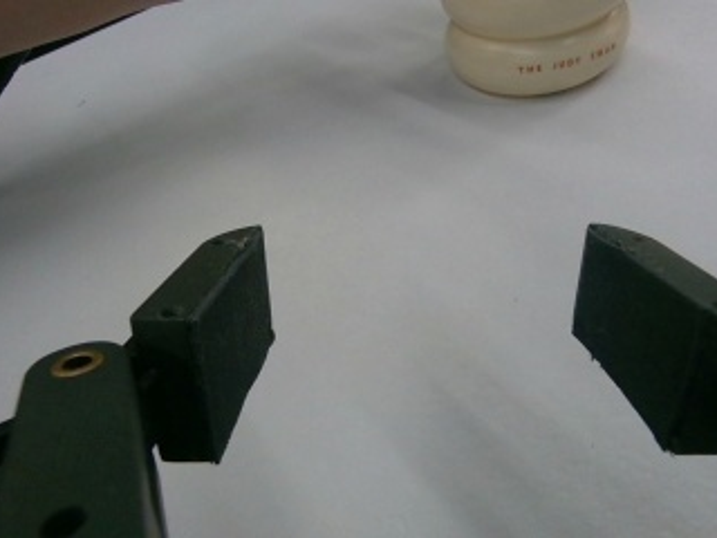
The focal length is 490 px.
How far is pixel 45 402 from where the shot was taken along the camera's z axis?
6.4 cm

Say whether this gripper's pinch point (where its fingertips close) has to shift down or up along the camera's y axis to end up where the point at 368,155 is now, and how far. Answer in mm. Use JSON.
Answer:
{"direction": "up", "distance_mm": 68}

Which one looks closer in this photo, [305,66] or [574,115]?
[574,115]

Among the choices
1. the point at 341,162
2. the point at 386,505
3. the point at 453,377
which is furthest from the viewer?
the point at 341,162

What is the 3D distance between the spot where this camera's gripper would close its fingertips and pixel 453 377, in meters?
0.07

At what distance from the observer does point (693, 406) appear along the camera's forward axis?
7.3 cm

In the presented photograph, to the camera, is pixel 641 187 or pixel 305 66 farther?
pixel 305 66

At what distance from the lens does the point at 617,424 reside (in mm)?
142

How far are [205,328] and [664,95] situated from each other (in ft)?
0.87

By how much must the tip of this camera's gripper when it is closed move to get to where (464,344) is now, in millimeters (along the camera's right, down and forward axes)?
(23, 21, 63)

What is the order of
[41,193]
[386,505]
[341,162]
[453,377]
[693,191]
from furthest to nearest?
[41,193], [341,162], [693,191], [453,377], [386,505]

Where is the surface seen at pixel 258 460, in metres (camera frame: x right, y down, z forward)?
(-0.033, 0.064, 0.165)

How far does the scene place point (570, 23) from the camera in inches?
9.09

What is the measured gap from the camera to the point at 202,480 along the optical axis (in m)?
0.17

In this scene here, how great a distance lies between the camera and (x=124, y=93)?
39.2 cm

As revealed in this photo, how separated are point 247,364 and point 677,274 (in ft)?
0.25

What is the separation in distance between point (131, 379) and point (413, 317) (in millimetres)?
131

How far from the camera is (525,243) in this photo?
198 millimetres

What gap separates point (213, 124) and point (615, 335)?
298 millimetres

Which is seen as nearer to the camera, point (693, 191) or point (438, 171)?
point (693, 191)

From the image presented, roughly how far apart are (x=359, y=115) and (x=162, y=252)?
0.14 meters

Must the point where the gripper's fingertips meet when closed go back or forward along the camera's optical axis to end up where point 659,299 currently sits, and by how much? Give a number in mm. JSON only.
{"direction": "back", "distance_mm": 34}

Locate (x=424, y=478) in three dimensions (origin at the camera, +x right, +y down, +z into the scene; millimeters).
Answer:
(20, 64, 147)

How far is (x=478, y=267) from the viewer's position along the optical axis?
19.6cm

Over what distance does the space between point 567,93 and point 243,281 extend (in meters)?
0.24

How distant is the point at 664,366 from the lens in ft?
0.25

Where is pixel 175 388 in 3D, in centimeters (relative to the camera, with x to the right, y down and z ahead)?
(-2.7, 1.8, 7.5)
